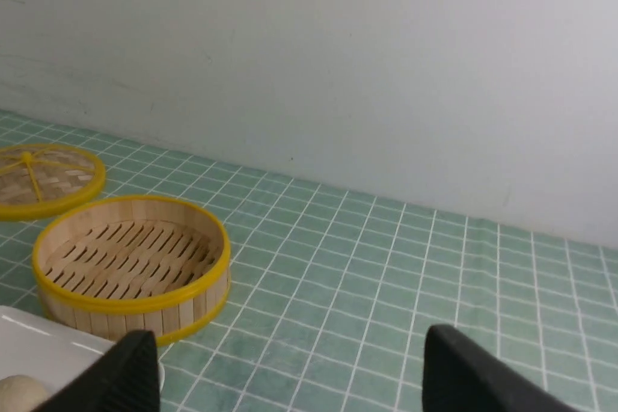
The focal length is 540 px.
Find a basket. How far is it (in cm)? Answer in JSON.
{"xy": [131, 253], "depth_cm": 68.9}
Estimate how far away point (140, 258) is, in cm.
68.3
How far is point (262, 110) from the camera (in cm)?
88.6
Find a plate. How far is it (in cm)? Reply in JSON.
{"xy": [6, 341], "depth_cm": 57.4}
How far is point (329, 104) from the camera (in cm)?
83.6
